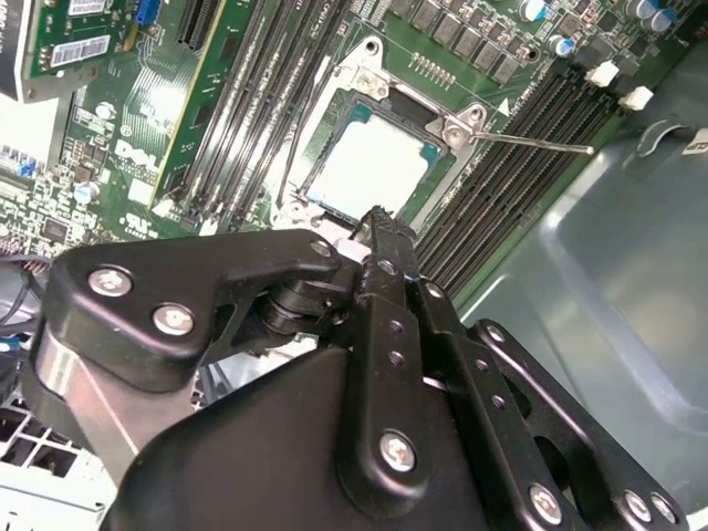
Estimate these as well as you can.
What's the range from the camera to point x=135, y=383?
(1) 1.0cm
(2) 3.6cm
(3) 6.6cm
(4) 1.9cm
3
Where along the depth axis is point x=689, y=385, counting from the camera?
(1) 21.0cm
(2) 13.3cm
2
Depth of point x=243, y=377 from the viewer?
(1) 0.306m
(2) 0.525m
1
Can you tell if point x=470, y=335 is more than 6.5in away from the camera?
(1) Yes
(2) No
2
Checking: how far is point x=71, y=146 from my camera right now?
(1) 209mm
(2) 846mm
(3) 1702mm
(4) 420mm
1
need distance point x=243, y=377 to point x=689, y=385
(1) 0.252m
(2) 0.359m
1
